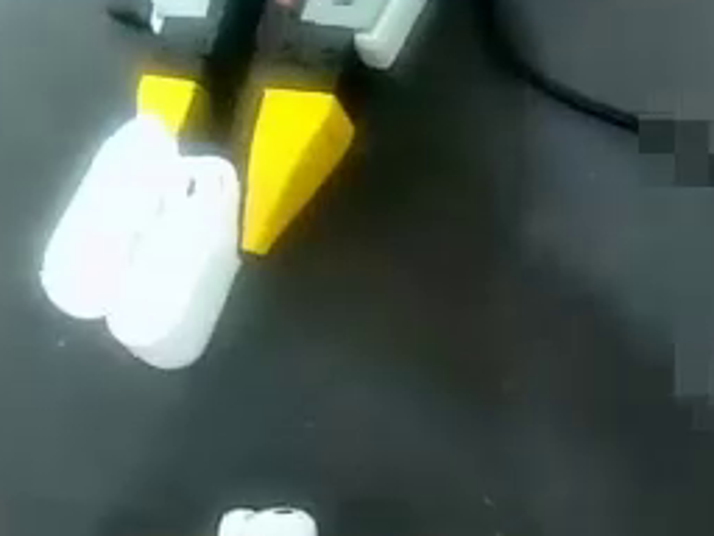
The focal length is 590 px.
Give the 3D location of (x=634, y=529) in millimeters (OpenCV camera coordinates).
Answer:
(65, 58, 114)

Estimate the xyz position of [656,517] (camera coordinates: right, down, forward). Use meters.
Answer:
(0.070, 0.055, 0.114)

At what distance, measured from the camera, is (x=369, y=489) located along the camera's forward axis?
0.135 m

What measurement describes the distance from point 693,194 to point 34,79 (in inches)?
12.16

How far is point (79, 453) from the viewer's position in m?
0.159

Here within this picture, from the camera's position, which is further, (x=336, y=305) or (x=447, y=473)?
(x=336, y=305)

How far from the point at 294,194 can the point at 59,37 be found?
22.9 cm

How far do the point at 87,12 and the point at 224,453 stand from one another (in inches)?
10.82

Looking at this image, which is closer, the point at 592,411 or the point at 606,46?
the point at 592,411

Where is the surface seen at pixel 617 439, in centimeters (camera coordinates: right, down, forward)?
(6.2, 3.9, 12.5)

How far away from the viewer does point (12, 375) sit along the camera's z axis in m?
0.180

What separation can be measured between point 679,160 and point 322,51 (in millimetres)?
108

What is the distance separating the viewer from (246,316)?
16.6 centimetres

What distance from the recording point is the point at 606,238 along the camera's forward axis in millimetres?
149

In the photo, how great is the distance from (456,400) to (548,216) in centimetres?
5.7

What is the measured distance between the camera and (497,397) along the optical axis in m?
0.138

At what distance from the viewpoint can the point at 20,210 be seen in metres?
0.222

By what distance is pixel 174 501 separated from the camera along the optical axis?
0.145 m

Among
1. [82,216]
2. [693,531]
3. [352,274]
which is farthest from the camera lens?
[352,274]

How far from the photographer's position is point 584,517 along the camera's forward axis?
4.67 inches

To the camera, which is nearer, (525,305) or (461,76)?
(525,305)

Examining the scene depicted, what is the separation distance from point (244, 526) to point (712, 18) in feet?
0.736

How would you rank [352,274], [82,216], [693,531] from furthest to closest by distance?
[352,274] > [82,216] > [693,531]
